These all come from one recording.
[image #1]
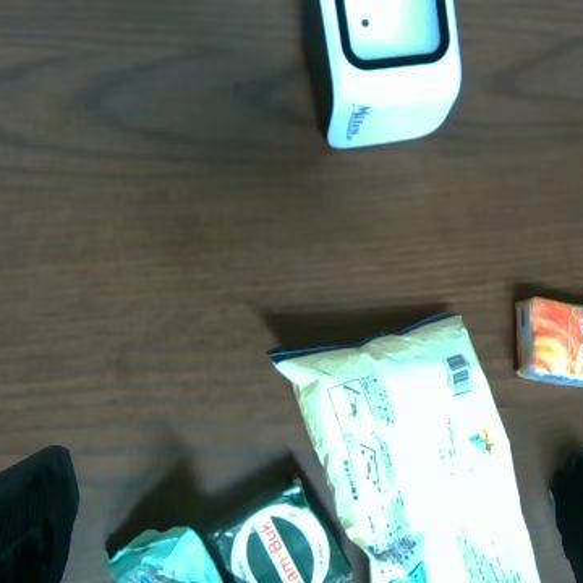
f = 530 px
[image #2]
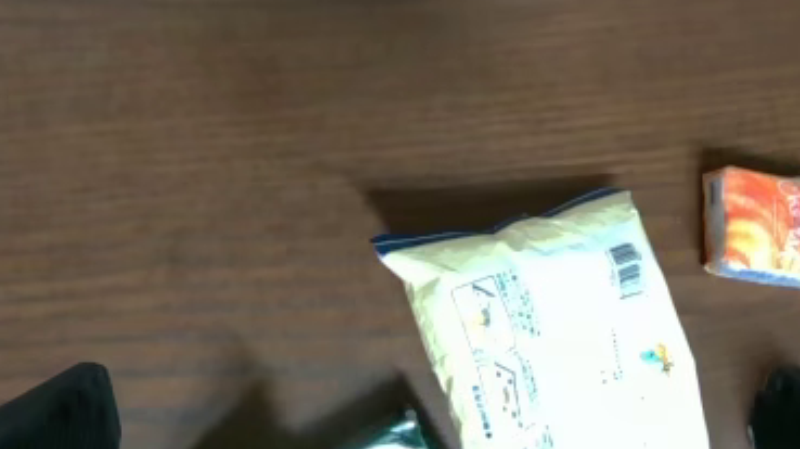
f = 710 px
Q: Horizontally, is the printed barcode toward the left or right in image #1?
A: right
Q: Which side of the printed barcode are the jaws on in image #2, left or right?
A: left
